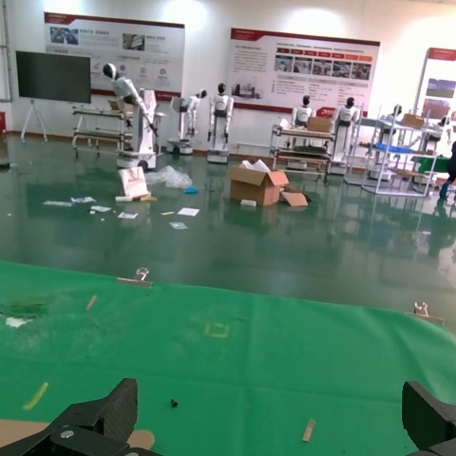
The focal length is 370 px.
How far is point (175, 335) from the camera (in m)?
0.604
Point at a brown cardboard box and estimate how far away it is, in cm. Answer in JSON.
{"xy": [251, 184], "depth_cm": 424.4}
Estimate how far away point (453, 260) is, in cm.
369.7
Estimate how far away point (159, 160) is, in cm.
648.6
